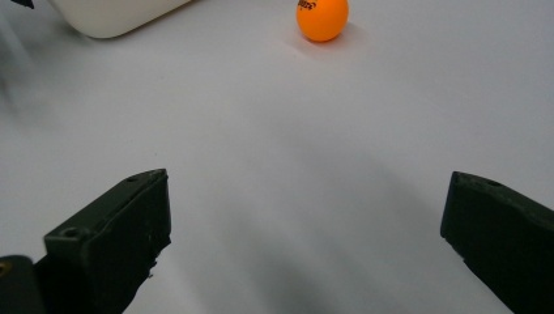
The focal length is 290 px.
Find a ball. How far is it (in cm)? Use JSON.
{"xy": [322, 18], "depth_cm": 20.6}
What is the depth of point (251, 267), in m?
0.138
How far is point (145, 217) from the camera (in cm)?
6.3
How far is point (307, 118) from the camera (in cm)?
18.7
